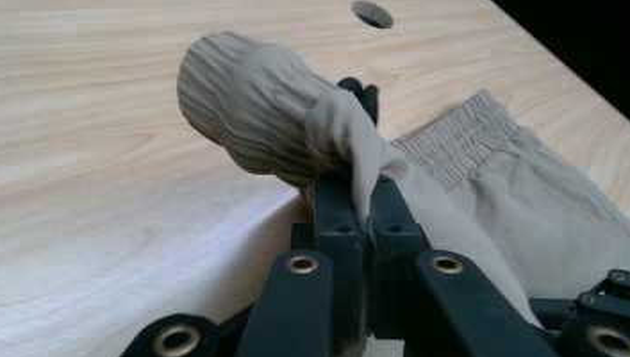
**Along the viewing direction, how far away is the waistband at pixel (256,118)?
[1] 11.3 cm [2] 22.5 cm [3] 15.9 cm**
1

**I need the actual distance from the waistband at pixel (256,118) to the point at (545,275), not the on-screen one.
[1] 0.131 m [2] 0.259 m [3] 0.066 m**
2

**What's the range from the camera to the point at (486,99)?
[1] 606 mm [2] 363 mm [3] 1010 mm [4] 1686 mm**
2

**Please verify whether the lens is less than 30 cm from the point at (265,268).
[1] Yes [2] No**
1

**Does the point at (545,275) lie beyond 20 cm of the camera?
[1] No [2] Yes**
2

